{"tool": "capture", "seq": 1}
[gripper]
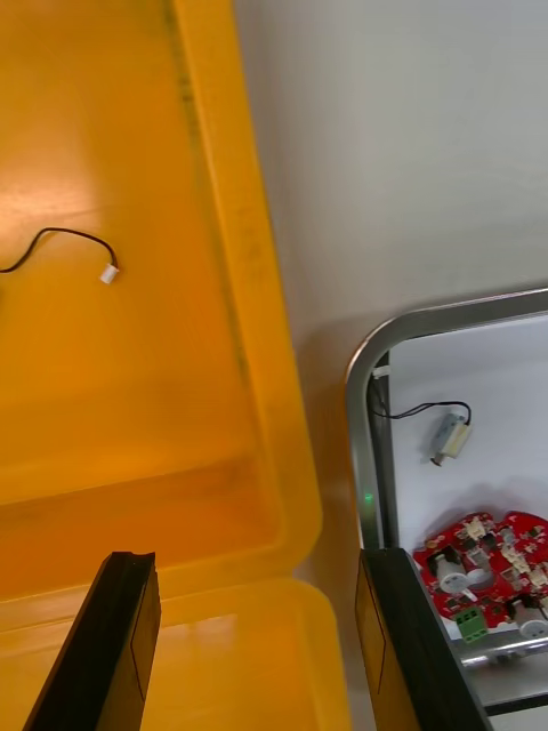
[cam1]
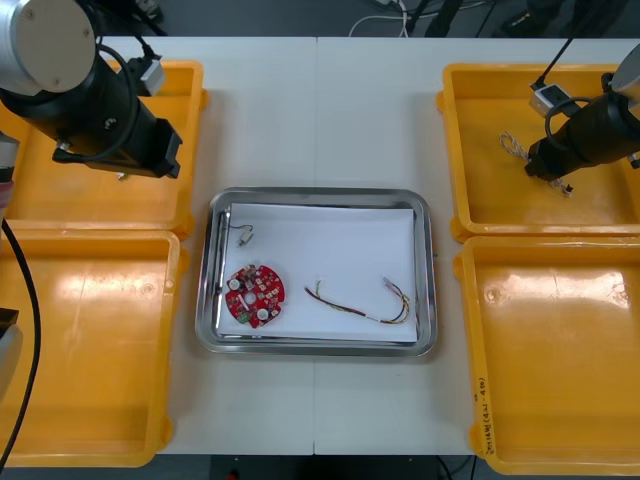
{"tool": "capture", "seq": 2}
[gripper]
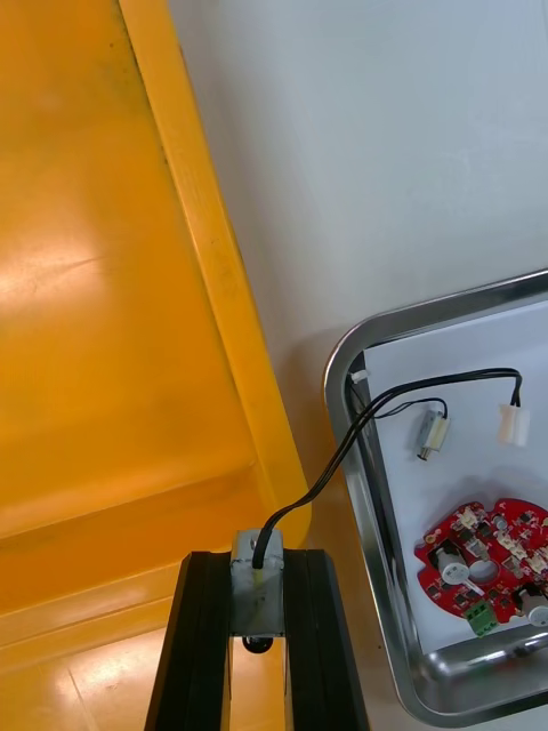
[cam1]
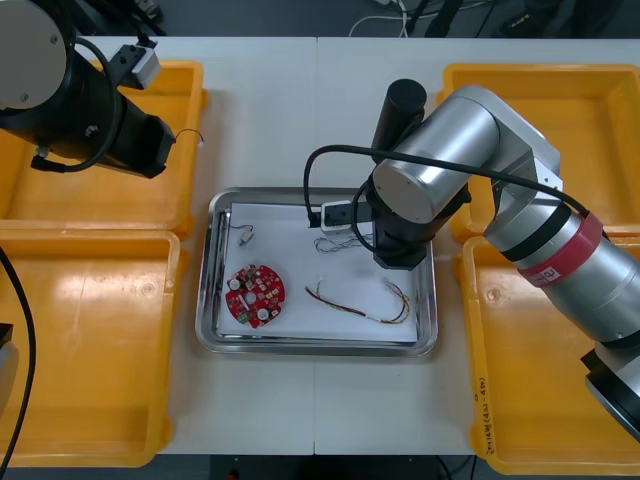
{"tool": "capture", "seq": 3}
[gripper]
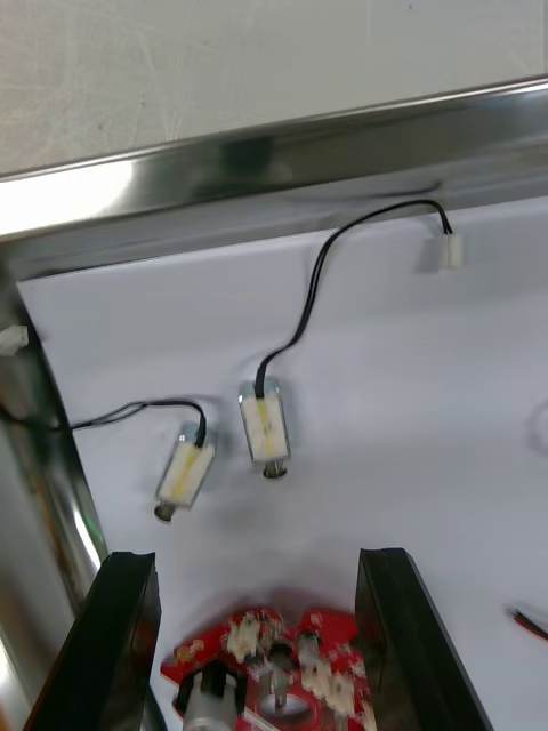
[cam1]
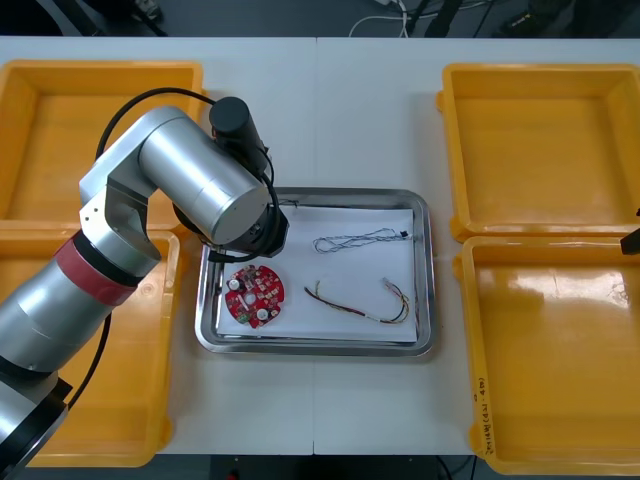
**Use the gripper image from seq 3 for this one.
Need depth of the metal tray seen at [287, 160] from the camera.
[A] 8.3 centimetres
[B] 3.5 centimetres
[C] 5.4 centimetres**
A

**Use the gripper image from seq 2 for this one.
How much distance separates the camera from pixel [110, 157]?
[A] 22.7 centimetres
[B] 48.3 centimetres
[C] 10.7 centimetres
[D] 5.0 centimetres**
A

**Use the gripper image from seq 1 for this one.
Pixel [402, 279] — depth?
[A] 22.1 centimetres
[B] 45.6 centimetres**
A

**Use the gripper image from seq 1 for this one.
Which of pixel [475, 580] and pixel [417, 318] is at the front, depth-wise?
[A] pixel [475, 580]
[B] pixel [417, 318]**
B

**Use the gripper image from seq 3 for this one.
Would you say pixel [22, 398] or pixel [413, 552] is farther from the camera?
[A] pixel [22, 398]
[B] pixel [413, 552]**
B

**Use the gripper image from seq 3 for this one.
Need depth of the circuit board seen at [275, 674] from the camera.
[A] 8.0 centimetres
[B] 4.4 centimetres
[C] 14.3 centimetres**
C

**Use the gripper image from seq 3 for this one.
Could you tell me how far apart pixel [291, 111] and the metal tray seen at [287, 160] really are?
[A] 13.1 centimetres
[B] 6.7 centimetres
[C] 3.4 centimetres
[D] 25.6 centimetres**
C

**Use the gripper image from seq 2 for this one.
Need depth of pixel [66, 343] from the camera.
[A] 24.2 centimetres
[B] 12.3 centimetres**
A

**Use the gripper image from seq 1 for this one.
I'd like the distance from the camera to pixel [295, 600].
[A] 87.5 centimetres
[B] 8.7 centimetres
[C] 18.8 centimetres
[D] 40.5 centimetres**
C

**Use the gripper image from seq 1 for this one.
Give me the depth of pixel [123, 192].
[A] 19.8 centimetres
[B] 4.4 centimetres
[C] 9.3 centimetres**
A

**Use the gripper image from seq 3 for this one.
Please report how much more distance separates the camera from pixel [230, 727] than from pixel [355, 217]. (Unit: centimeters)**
2.2 centimetres

